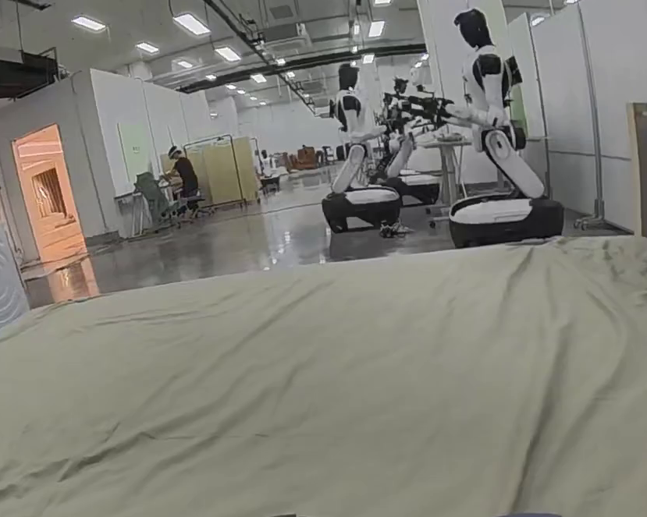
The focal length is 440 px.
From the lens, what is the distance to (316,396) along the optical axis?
518 mm

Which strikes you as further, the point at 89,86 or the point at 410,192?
the point at 89,86

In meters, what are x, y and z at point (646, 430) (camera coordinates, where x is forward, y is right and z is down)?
(0.349, 0.330, 0.155)

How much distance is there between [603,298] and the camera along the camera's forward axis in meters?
0.687

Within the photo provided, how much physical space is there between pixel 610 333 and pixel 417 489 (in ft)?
1.360

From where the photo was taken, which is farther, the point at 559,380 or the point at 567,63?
the point at 567,63

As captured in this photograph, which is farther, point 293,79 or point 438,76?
point 293,79

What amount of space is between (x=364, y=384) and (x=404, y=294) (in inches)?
13.82

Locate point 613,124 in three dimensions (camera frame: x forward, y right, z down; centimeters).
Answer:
(275.7, 209.0, -105.4)

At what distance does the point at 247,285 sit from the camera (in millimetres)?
1093

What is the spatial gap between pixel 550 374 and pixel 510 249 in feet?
2.170

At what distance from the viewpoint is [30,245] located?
6955 mm

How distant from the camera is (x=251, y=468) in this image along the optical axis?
395 mm

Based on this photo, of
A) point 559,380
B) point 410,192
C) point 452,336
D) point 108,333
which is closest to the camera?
point 559,380

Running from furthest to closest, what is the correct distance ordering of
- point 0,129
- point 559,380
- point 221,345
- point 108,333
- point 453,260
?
1. point 0,129
2. point 453,260
3. point 108,333
4. point 221,345
5. point 559,380

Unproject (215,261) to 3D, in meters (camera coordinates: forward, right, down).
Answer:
(4.304, -1.064, 0.016)

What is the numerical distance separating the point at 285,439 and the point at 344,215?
145.81 inches

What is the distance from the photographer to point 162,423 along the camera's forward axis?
499 millimetres

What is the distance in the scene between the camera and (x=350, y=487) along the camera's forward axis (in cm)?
35.4

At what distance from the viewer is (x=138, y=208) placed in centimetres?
728.3

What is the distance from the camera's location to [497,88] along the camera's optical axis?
234.2cm

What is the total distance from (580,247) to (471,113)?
158.5 centimetres

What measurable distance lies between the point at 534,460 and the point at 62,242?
848.5 cm
